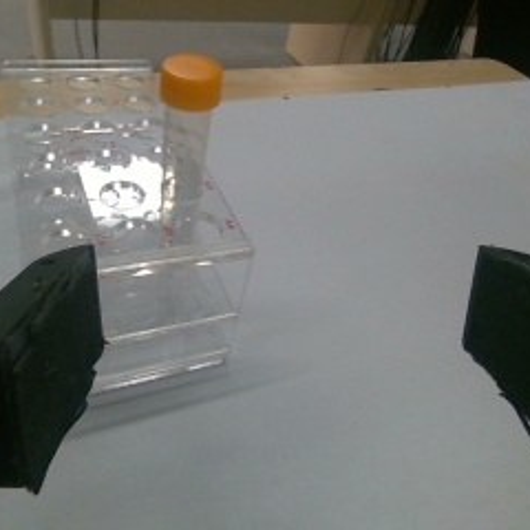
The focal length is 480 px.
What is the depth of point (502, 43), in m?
1.312
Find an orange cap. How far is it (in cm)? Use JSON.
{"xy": [193, 71], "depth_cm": 15.7}
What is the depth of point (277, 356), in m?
0.229
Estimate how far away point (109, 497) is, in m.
0.174
